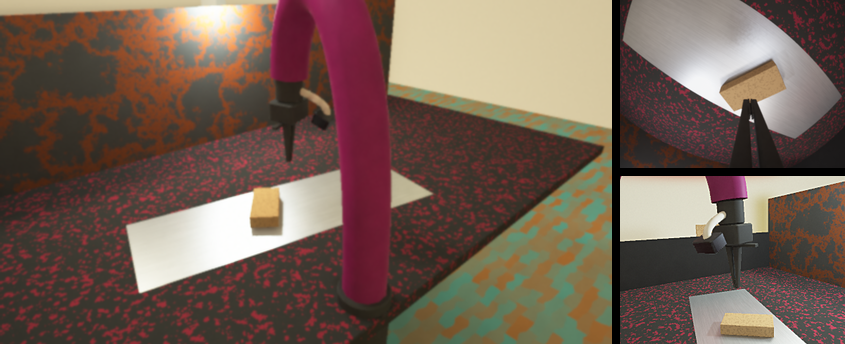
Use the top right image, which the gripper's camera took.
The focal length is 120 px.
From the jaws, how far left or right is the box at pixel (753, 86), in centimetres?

1.7 centimetres right, roughly.

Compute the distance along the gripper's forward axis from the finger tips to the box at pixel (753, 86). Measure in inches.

4.2 inches forward.

